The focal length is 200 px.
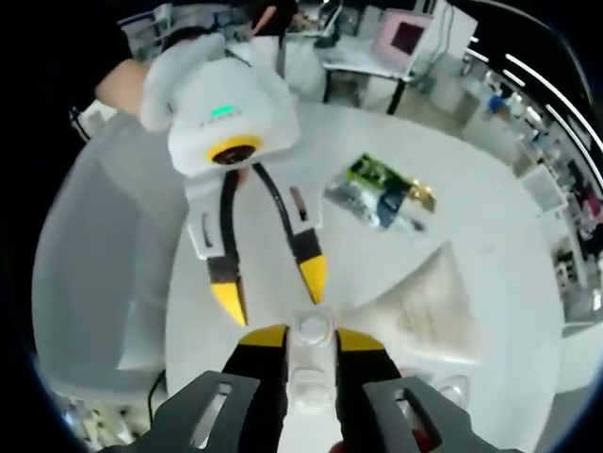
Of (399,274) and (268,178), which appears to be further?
(399,274)

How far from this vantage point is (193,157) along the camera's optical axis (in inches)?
2.99

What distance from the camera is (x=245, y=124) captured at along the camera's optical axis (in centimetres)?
6.8

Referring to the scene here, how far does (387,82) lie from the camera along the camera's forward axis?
51.52 inches

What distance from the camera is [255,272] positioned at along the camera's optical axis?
24.7cm

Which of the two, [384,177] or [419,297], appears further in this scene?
[384,177]

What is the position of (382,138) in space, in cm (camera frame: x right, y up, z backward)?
(16.5, 23.7, -42.3)

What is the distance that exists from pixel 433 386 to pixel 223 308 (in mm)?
317

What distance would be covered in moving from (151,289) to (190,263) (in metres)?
0.08

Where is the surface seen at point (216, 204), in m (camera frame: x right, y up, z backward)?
(-0.069, 0.022, -0.128)

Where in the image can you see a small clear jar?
(454, 387)

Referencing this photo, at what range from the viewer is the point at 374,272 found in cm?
26.4

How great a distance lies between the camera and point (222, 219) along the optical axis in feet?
0.44

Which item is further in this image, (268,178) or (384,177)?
(384,177)

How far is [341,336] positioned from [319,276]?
5.9cm

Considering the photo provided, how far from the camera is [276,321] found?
0.22m

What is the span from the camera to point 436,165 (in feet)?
1.35

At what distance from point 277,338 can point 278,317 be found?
14.4cm

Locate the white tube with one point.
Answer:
[312, 358]
